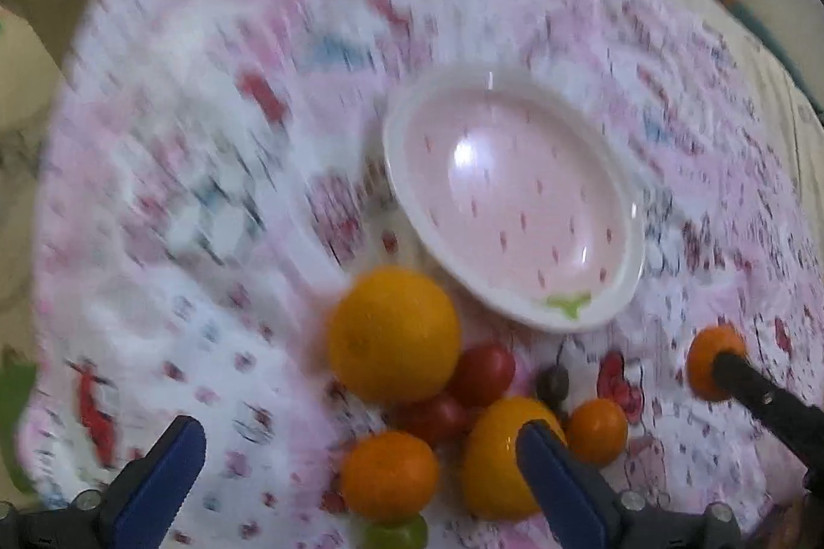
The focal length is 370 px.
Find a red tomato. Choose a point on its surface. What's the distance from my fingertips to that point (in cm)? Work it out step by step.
Where the fingertips would meet: at (359, 412), depth ~ 13.1 cm
Red tomato: at (483, 375), depth ~ 17.9 cm
Forward = object depth - fingertip depth = 17.9 - 13.1 = 4.8 cm
Right of the fingertips ~ 6.2 cm
Down from the fingertips ~ -0.4 cm
Straight-line distance = sqrt(forward**2 + right**2 + down**2) = sqrt(4.8**2 + 6.2**2 + (-0.4)**2) = 7.9 cm
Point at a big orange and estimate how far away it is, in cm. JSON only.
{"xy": [395, 334], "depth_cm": 14.9}
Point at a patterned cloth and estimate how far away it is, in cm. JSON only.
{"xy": [214, 193], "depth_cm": 17.4}
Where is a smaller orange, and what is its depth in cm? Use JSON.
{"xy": [389, 476], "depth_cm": 14.7}
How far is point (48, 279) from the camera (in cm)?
19.7
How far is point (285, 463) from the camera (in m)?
0.164
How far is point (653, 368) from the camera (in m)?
0.208
